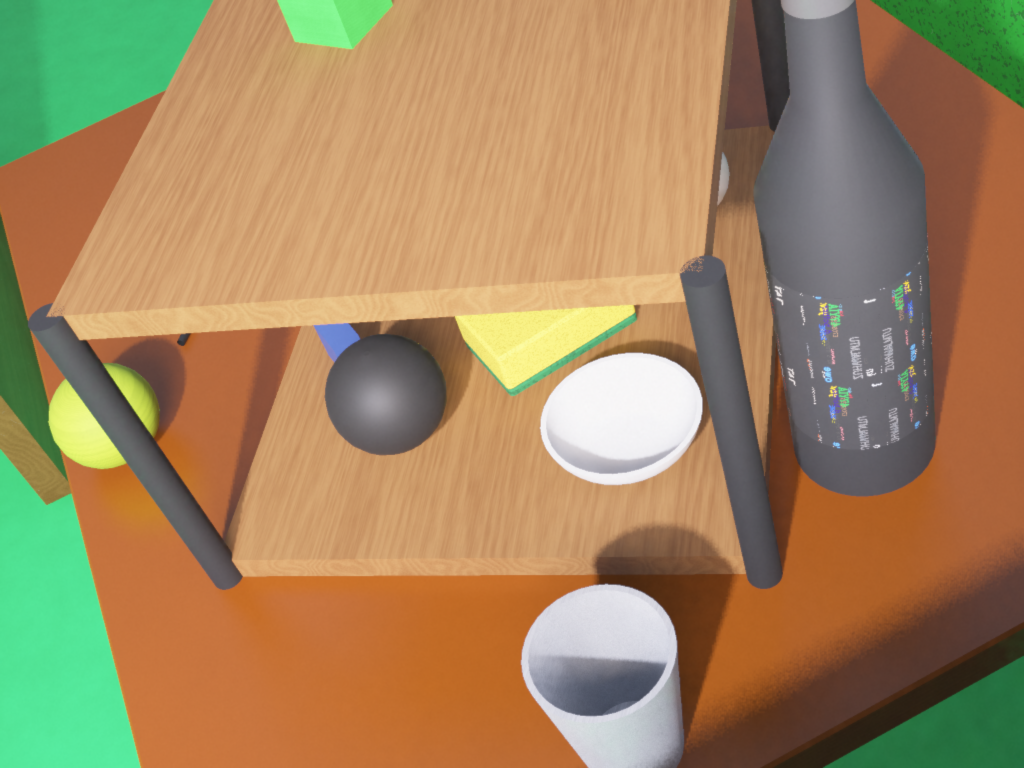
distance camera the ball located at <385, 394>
759 millimetres

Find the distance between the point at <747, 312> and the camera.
816 millimetres

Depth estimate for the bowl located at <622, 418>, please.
779 millimetres

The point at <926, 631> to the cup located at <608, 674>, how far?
157 millimetres

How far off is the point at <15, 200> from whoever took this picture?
1135 millimetres

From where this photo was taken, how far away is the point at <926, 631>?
665 millimetres

